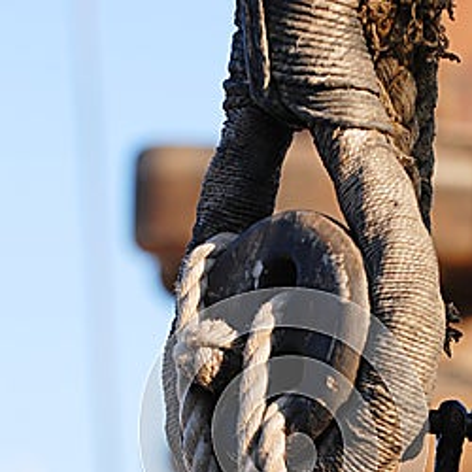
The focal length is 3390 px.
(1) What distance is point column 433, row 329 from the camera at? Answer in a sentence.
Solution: It's 6.3 feet away.
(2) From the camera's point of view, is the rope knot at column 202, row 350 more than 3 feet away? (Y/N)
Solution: Y
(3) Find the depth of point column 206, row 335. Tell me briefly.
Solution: Estimated at 6.3 feet.
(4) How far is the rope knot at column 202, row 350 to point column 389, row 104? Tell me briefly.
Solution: Straight line: 0.7 feet.
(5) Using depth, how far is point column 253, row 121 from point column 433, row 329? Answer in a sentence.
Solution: I get 0.7 feet.
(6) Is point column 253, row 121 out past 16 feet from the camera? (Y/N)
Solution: N
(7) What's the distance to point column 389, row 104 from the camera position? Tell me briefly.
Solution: Looks like 6.7 feet.
